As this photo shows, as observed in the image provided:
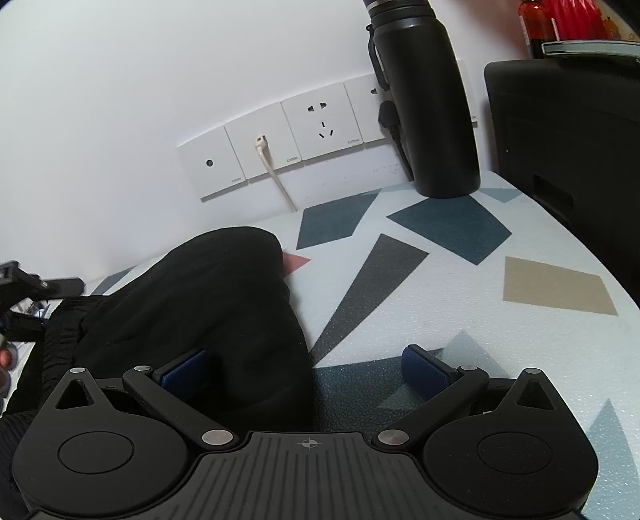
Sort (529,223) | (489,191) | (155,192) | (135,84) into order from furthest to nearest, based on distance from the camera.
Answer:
(155,192) → (135,84) → (489,191) → (529,223)

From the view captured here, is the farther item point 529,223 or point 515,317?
point 529,223

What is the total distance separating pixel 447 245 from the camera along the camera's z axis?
23.0 cm

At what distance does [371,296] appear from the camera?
0.215 metres

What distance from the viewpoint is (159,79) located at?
333 mm

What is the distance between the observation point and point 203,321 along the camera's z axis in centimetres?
15.8

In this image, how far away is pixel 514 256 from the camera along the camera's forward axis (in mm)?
188

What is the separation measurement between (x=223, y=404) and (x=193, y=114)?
401mm

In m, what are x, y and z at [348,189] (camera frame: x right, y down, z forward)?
(0.060, -0.126, 0.407)

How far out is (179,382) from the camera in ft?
0.338

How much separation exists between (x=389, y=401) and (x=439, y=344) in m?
0.045

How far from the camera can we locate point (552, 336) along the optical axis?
0.410 feet

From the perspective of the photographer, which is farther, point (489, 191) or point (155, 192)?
point (155, 192)

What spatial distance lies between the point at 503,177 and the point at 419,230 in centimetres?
17.5

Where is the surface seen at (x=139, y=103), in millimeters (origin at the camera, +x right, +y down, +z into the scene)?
(-260, -273, 355)

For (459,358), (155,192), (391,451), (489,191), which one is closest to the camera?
(391,451)

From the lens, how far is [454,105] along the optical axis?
0.243 metres

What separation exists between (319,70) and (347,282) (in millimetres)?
285

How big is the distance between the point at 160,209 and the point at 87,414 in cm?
47.2

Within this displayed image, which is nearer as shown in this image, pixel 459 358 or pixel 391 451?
pixel 391 451

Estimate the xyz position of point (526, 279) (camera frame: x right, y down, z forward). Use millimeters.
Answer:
(152, 1, 165)

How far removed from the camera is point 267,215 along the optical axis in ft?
1.455

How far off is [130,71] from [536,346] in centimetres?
57.5
